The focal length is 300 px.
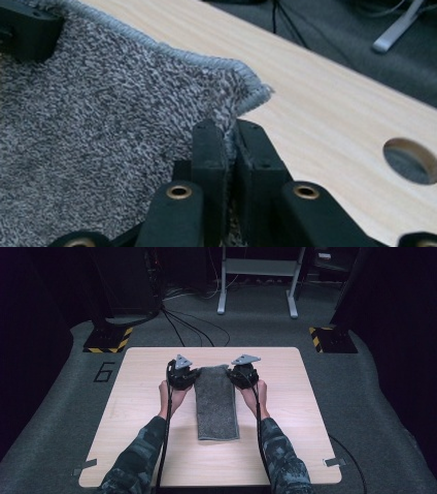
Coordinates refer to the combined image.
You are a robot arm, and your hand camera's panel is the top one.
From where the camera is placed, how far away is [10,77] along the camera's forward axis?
122mm

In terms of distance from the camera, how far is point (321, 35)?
1583mm

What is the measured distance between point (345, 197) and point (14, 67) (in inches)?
9.52

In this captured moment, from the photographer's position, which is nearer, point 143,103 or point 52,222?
point 143,103

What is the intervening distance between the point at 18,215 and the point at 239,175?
4.38 inches

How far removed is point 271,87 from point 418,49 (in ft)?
5.312

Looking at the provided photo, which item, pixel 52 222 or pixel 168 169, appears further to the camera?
pixel 52 222

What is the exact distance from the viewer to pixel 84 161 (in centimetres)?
11.7

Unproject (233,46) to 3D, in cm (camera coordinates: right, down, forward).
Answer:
(1.8, -9.1, 36.4)

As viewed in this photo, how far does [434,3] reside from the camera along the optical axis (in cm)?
177.3

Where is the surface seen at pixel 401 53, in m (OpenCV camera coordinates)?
(0.901, -0.345, 1.552)

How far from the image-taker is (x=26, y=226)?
131mm

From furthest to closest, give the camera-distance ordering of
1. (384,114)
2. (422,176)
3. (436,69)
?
(436,69) → (384,114) → (422,176)

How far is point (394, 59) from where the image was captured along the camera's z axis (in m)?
1.516

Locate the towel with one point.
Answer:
[98,138]

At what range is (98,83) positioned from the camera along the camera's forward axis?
109mm

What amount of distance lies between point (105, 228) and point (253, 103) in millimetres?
74

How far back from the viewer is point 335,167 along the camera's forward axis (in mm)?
268
